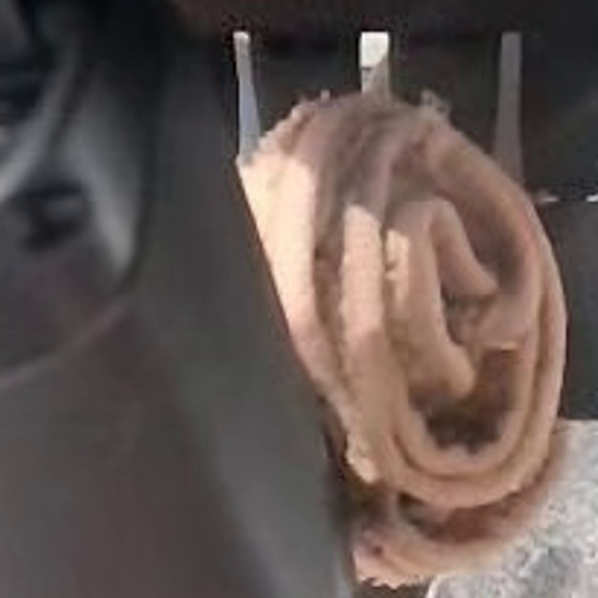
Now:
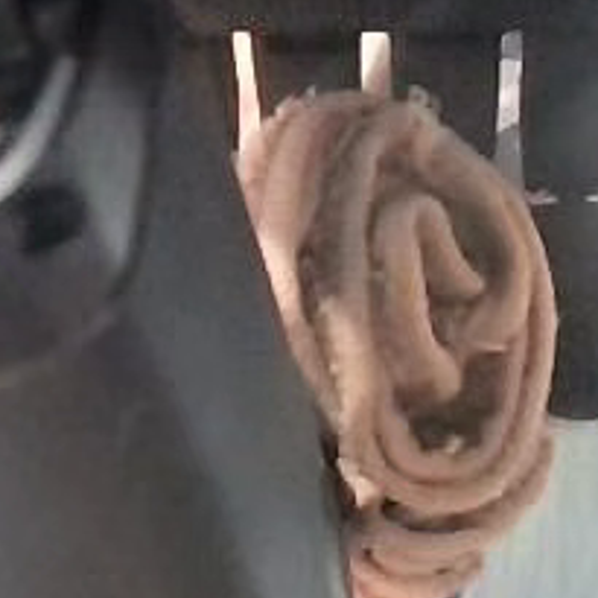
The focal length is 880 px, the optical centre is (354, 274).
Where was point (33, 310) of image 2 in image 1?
on the gripper
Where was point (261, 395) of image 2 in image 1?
on the gripper
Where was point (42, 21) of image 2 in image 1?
on the gripper
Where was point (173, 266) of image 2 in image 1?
on the gripper
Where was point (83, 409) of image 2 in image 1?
on the gripper
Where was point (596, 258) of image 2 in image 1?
on the gripper
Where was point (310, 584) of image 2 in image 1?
on the gripper
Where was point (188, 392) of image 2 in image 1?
on the gripper
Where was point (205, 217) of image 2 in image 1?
on the gripper
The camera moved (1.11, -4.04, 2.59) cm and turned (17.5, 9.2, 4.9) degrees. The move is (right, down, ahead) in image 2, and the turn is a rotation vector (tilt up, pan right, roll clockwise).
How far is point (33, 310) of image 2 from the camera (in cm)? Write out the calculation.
Same point in image 1: it moves with the camera, so can't triangulate
Estimated depth ≈ 5.9 cm
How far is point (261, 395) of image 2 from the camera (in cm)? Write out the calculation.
Same point in image 1: it moves with the camera, so can't triangulate
Estimated depth ≈ 7.9 cm
